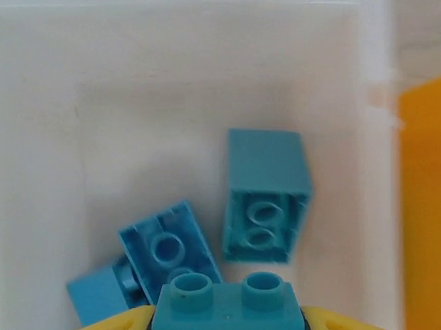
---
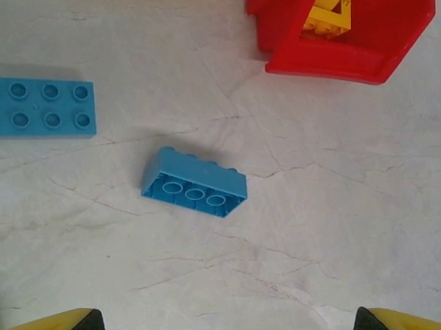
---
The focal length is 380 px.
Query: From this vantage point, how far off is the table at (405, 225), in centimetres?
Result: That's 37.2 centimetres.
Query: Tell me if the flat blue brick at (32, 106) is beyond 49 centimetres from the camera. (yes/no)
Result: no
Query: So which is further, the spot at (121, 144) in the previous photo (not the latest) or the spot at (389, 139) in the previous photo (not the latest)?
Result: That would be the spot at (121, 144) in the previous photo (not the latest).
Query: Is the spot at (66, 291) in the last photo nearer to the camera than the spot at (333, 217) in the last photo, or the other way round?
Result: The spot at (66, 291) in the last photo is nearer the lens.
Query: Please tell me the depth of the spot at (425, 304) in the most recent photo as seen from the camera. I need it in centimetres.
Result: About 38.0 centimetres.
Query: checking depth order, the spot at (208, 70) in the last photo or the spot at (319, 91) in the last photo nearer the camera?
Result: The spot at (208, 70) in the last photo sits closer.
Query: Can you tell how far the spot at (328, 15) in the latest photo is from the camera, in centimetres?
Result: Maybe 29.2 centimetres.
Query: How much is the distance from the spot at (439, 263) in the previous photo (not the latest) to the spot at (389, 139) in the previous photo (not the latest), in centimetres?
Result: About 4.5 centimetres, straight-line.
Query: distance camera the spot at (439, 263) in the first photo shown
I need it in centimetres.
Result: Its depth is about 11.5 centimetres.
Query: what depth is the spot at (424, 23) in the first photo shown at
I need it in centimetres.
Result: Close to 18.8 centimetres.
